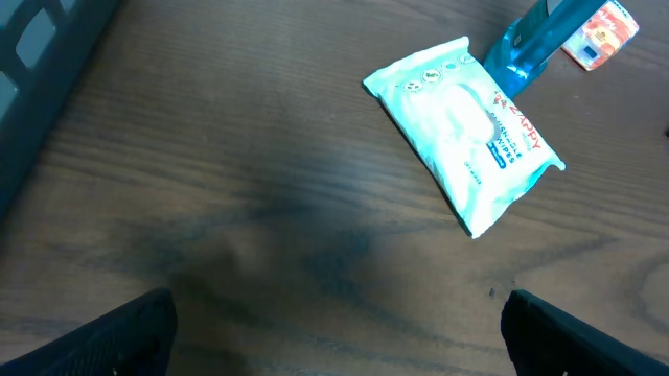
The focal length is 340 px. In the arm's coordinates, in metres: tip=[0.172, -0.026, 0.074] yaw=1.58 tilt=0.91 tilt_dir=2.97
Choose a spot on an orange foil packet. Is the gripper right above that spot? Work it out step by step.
Orange foil packet: at (600, 38)
Spot straight below the gripper: (295, 324)
Offset right in the image ≈ 0.251 m
Offset up in the image ≈ 0.238 m
Image right, in the arm's axes = (cos(yaw), sin(yaw)) = (cos(1.58), sin(1.58)) = (-0.009, 1.000)
Image up, in the arm's axes = (-sin(yaw), cos(yaw)) = (-1.000, -0.009)
Move = offset right × image right + offset up × image up = 0.251 × (-0.009, 1.000) + 0.238 × (-1.000, -0.009) = (-0.240, 0.249) m
New position = tip + move = (0.172, -0.026) + (-0.240, 0.249) = (-0.068, 0.223) m
Distance to move = √((-0.240)² + 0.249²) = 0.346 m
Lined up (within 0.02 m)? 0.346 ≥ 0.02, so no
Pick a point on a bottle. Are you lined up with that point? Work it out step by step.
Bottle: at (521, 52)
Spot straight below the gripper: (295, 324)
Offset right in the image ≈ 0.147 m
Offset up in the image ≈ 0.183 m
Image right, in the arm's axes = (cos(yaw), sin(yaw)) = (cos(1.58), sin(1.58)) = (-0.009, 1.000)
Image up, in the arm's axes = (-sin(yaw), cos(yaw)) = (-1.000, -0.009)
Move = offset right × image right + offset up × image up = 0.147 × (-0.009, 1.000) + 0.183 × (-1.000, -0.009) = (-0.184, 0.145) m
New position = tip + move = (0.172, -0.026) + (-0.184, 0.145) = (-0.012, 0.119) m
Distance to move = √((-0.184)² + 0.145²) = 0.234 m
Lined up (within 0.02 m)? 0.234 ≥ 0.02, so no
